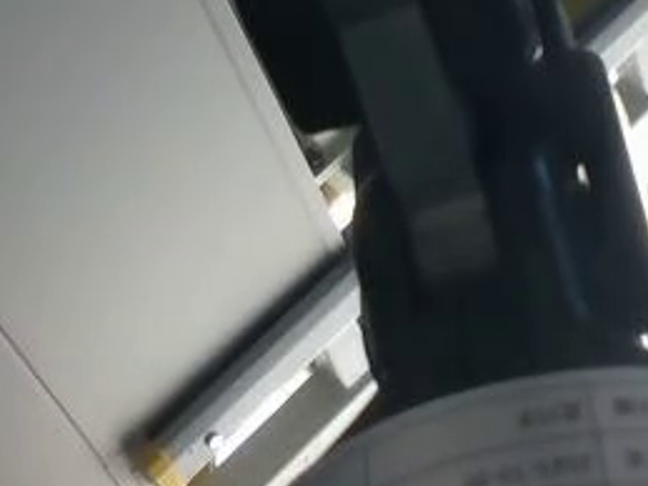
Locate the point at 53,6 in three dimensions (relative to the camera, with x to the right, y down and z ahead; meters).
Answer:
(-0.279, -0.244, 1.549)

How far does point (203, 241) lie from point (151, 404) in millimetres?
223

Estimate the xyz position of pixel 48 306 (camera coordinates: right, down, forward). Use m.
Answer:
(-0.309, 0.072, 1.709)

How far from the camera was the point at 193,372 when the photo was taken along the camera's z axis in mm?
1919

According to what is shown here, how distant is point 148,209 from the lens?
1743 millimetres

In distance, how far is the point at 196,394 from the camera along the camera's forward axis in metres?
1.945

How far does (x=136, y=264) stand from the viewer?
176.8 cm

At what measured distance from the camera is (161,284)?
1811 mm

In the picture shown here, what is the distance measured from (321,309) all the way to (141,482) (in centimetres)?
31.7

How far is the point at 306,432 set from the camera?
78.49 inches

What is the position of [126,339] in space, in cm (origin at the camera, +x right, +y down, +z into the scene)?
(-23.5, 11.5, 181.3)

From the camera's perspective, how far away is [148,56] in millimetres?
1657

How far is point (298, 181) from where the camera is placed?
1.888 meters

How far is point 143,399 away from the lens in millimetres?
1880

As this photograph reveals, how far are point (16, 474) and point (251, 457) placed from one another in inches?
13.51
